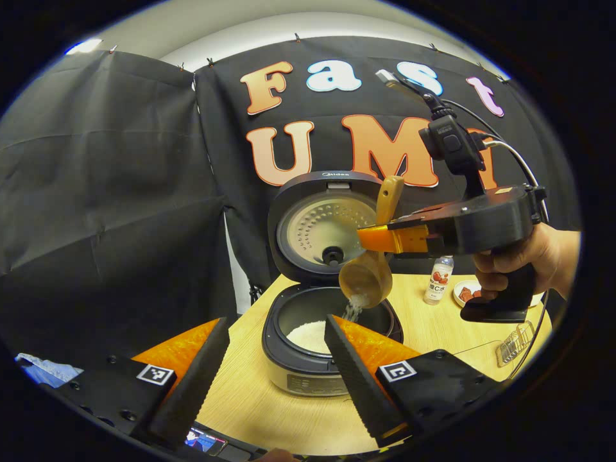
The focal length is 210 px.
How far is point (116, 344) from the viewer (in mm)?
365

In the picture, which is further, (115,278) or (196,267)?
(196,267)

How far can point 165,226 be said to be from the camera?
63.4 centimetres

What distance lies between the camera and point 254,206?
98.6cm

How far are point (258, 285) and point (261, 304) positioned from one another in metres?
0.600

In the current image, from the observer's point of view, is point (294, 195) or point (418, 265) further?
point (418, 265)

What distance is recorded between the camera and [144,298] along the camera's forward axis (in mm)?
524

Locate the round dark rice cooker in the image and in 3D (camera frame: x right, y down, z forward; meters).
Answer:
[301,359], at (0.000, 0.199, 0.232)

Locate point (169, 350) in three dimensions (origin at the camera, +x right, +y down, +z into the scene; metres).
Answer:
(-0.072, 0.076, 0.075)

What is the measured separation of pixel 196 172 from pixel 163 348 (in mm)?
935

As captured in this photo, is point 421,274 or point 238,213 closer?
point 421,274

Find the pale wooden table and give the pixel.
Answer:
(257,404)

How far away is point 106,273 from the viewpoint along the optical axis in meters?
0.379

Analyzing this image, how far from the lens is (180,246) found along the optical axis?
2.346ft

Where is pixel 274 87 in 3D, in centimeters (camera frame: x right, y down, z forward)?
(-11.4, -75.4, 72.1)

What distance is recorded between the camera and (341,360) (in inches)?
3.95

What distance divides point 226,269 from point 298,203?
2.999ft

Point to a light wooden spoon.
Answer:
[369,273]

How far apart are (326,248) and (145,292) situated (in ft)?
2.165

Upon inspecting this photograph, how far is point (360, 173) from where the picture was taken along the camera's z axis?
0.292 metres
